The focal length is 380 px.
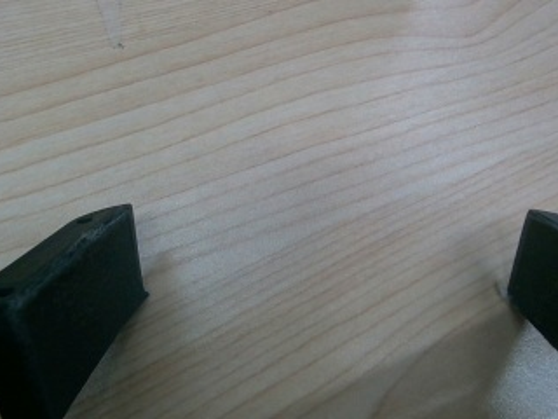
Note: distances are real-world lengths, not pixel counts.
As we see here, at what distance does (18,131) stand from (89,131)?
0.073 ft

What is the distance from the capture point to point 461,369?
0.089m

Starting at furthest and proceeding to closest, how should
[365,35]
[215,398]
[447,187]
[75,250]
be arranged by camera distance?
1. [365,35]
2. [447,187]
3. [215,398]
4. [75,250]

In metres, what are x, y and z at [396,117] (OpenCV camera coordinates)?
(0.037, -0.029, 0.119)

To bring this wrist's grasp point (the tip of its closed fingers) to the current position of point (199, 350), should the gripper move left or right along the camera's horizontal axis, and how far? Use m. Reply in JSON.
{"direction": "left", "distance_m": 0.032}

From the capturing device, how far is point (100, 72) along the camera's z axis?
0.127m

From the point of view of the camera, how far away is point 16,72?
0.419ft

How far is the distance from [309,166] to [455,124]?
49 mm

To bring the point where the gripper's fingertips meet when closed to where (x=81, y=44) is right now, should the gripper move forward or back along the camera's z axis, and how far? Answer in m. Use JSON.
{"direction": "forward", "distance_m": 0.021}

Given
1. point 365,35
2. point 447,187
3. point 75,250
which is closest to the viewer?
point 75,250

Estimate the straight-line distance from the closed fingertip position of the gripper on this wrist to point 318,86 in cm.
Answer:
4.9

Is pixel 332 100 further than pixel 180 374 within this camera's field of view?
Yes

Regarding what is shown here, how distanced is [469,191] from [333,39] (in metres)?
0.070

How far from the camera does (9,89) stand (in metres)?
0.125

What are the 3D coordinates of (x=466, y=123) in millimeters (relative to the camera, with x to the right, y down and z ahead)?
(59, -27, 118)

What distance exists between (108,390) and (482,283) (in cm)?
9.6

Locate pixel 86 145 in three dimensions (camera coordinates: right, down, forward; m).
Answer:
(-0.058, -0.019, 0.115)

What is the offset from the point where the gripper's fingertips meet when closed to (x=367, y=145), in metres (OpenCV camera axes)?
(0.014, -0.026, 0.002)

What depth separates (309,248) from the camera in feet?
0.332

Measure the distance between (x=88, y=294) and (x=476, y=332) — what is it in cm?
8.8

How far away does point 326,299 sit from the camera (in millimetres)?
96

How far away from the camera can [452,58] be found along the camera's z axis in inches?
5.08

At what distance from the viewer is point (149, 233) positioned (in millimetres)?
103

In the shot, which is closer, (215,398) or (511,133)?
(215,398)

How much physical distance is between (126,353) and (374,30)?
13.0 centimetres

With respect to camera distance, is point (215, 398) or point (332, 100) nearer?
point (215, 398)

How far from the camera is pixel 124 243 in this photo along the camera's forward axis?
78mm
